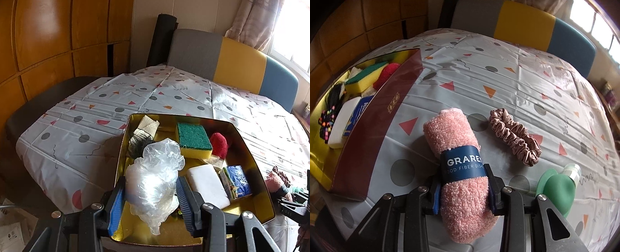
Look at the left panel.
**What's the depth to the spot at column 133, row 147, in centimeters? No need to be exact.**
I'd estimate 26 centimeters.

**What's the depth to the gold tray @ column 259, row 177, in centimeters? No need to be exact.**
I'd estimate 21 centimeters.

**What's the depth to the spot at column 109, row 182, in centimeters? No need to be exact.**
I'd estimate 23 centimeters.

**What's the depth to the spot at column 173, row 164, in centimeters? No need to be exact.**
I'd estimate 12 centimeters.

**What's the depth to the spot at column 188, row 68, in centimeters? No need to be exact.**
I'd estimate 97 centimeters.

